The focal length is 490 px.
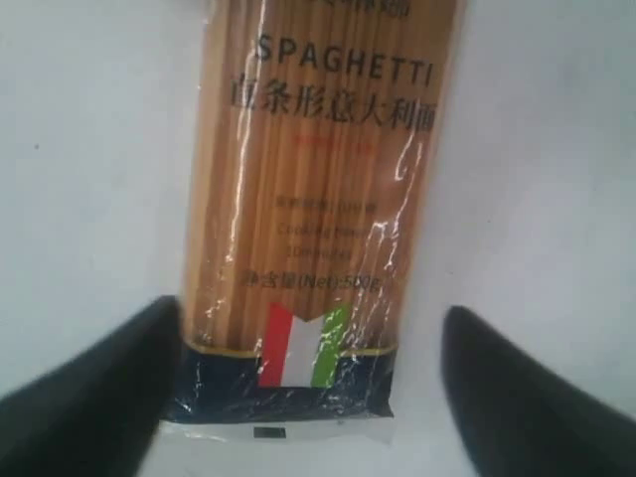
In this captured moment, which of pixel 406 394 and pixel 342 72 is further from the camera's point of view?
pixel 406 394

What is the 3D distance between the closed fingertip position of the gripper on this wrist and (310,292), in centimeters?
5.8

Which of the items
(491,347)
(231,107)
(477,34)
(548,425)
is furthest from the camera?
(477,34)

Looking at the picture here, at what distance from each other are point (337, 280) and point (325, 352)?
30 mm

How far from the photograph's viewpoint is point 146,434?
0.101m

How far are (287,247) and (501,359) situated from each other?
9.1 centimetres

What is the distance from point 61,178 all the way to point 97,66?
0.041 metres

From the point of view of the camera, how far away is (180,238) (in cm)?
18.8

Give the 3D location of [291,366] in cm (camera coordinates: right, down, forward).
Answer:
(-1.0, 5.7, 18.6)

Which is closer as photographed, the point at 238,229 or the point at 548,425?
the point at 548,425

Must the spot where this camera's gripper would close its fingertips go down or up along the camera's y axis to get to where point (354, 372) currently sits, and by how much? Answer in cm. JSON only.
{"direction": "down", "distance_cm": 3.0}

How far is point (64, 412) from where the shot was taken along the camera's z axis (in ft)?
0.231

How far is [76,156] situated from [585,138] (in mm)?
209

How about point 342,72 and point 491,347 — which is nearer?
point 491,347

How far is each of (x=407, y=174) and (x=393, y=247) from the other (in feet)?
0.094

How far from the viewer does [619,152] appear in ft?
0.738

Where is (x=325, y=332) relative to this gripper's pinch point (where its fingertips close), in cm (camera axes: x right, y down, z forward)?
(0.4, 1.2, 6.5)

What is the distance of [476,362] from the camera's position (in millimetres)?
103

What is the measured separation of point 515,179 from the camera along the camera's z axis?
216 mm

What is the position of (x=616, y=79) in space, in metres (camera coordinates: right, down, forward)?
(0.131, -0.060, 0.216)

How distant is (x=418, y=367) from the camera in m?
0.228

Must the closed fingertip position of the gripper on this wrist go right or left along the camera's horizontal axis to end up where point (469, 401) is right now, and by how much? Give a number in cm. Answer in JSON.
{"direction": "right", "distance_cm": 3.3}

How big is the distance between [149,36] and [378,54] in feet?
0.259

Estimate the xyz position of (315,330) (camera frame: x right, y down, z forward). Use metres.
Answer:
(0.000, 0.042, 0.184)

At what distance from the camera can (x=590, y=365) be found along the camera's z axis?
0.250 metres

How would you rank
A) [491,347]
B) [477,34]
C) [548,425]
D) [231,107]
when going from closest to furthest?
[548,425] → [491,347] → [231,107] → [477,34]

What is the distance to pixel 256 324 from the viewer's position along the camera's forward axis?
178mm
